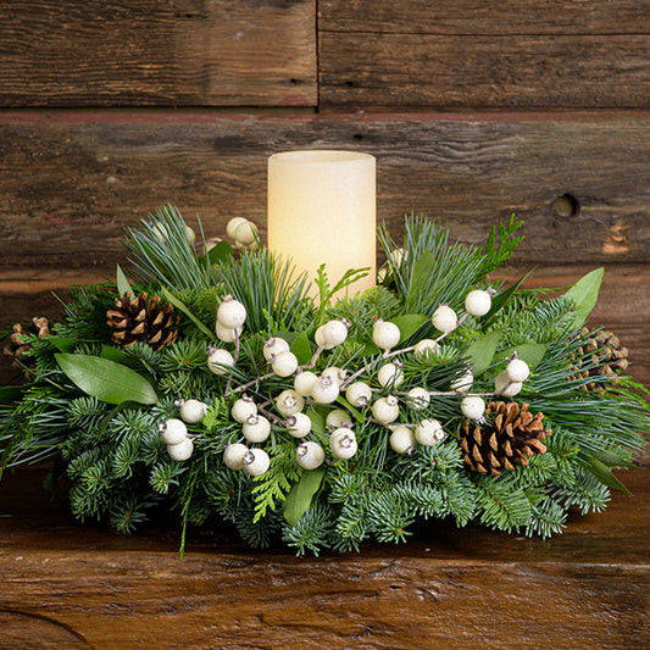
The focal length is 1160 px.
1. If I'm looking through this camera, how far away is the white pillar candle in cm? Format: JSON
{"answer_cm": 83.4}
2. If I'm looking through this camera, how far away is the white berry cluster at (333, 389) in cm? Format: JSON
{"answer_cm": 73.3}
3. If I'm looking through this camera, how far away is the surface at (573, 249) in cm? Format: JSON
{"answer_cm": 108.2}
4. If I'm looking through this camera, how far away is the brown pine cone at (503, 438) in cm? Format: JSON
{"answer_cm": 77.5}
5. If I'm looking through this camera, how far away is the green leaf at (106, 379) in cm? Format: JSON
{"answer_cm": 77.0}
